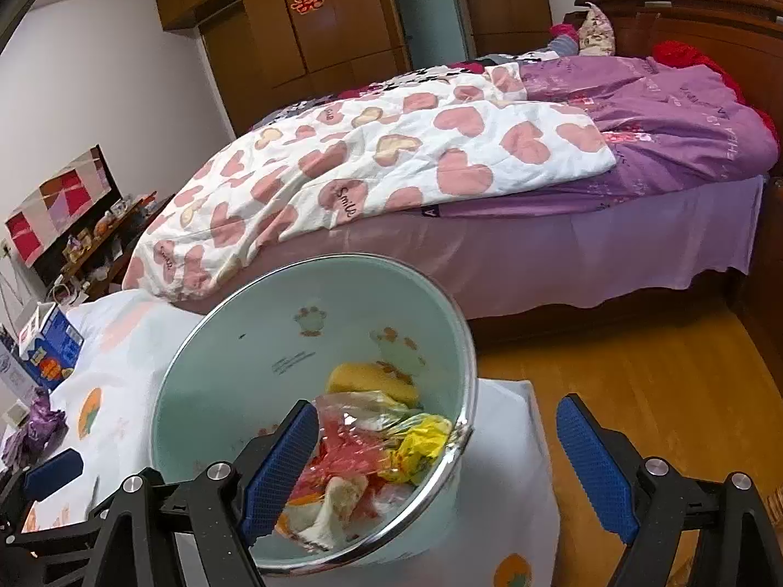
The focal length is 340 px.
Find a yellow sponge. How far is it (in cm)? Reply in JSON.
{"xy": [348, 377], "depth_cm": 29.7}
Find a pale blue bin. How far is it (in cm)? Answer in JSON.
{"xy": [269, 347], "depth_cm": 27.6}
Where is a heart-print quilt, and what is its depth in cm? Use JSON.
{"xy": [458, 137], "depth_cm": 63.7}
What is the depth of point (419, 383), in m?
0.302
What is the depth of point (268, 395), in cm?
28.4
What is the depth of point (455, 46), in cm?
291.0
